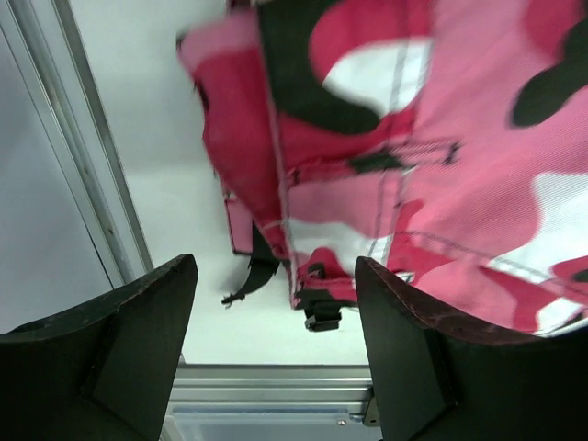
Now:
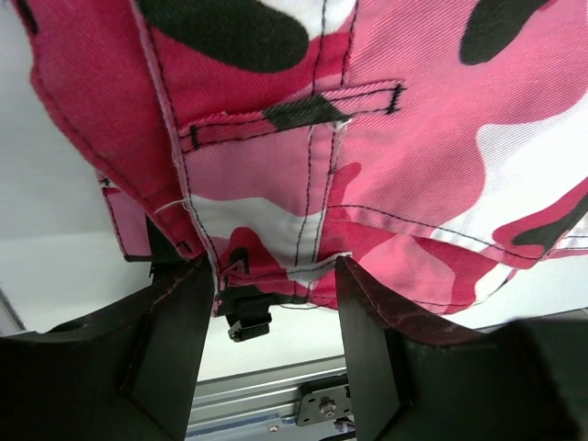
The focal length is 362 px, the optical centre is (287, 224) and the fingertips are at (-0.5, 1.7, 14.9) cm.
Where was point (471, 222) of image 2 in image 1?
[529, 256]
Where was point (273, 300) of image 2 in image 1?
[343, 303]
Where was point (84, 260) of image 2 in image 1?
[204, 249]
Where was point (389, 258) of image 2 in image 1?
[450, 280]
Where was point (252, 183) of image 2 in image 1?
[335, 211]
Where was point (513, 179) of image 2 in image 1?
[570, 221]
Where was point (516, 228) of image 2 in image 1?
[576, 265]
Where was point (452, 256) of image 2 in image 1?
[512, 285]
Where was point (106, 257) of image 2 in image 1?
[219, 249]
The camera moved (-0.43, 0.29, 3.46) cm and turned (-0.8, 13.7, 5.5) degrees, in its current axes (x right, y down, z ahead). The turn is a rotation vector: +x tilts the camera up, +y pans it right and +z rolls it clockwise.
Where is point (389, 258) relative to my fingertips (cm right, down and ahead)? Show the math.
In image 1: (450, 280)
Lens distortion: too large to triangulate
Depth by eye ≈ 16.0 cm
Right of the camera = (x - centre x) · depth / focal length = (389 - 287) · 16.0 / 362 = 4.5 cm
Down from the camera = (y - centre y) · depth / focal length = (258 - 224) · 16.0 / 362 = 1.5 cm
Offset = (right, down, depth) - fingertips = (4.5, 1.5, 16.0) - (-0.5, 1.7, 14.9) = (5.0, -0.2, 1.1) cm
Would the fingertips close on that exact spot? no
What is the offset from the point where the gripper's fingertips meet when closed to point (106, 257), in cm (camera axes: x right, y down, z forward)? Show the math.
In image 1: (219, 249)
Lens distortion: small, but the point shifts too little to triangulate reliably
Depth by eye ≈ 16.9 cm
Right of the camera = (x - centre x) · depth / focal length = (106 - 287) · 16.9 / 362 = -8.4 cm
Down from the camera = (y - centre y) · depth / focal length = (257 - 224) · 16.9 / 362 = 1.5 cm
Offset = (right, down, depth) - fingertips = (-8.4, 1.5, 16.9) - (-0.5, 1.7, 14.9) = (-7.9, -0.2, 2.0) cm
Would the fingertips close on that exact spot? no
